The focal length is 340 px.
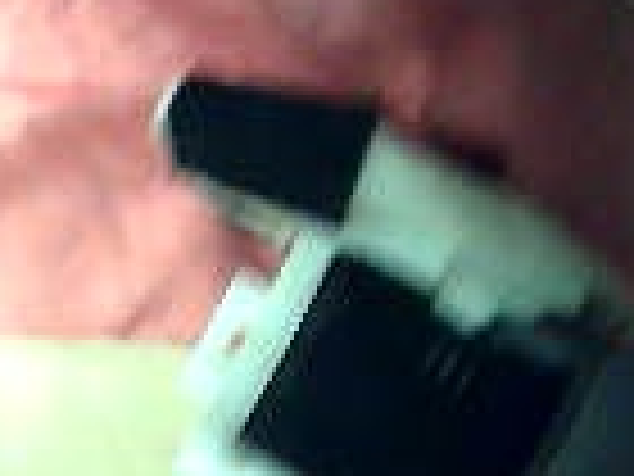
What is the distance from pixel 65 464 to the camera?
6.6 cm

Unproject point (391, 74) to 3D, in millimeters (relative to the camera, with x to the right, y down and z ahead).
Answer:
(15, -29, 64)

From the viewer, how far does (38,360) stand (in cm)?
6.3

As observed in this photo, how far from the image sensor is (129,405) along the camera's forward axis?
0.218ft

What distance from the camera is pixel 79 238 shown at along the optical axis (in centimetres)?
6.1

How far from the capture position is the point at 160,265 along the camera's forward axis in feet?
0.208

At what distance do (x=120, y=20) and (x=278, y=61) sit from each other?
33 millimetres

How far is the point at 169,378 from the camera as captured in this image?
6.6 centimetres

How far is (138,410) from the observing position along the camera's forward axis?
0.067 m

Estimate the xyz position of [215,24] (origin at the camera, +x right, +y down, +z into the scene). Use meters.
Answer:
(-0.015, -0.041, 0.060)

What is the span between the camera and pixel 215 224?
0.063 metres

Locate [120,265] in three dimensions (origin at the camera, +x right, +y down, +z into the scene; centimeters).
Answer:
(-4.0, 0.4, 6.2)

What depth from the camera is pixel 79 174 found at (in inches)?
2.36
